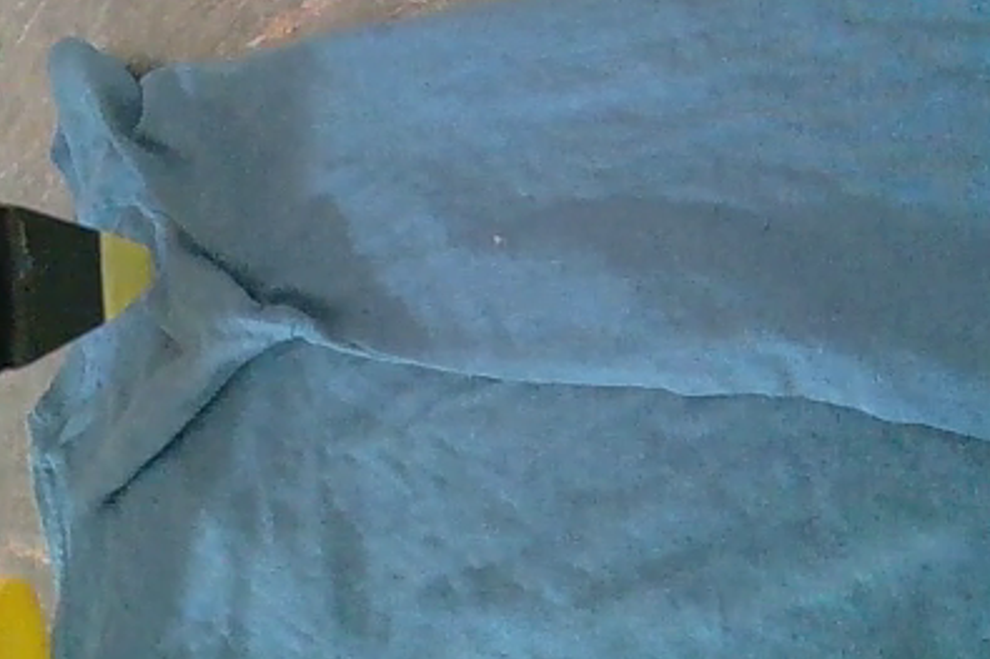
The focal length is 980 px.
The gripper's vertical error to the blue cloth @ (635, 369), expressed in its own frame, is 7.7 cm down.
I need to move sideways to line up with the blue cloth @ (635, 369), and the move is 2.9 cm to the right.
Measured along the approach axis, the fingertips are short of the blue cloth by 16.5 cm.
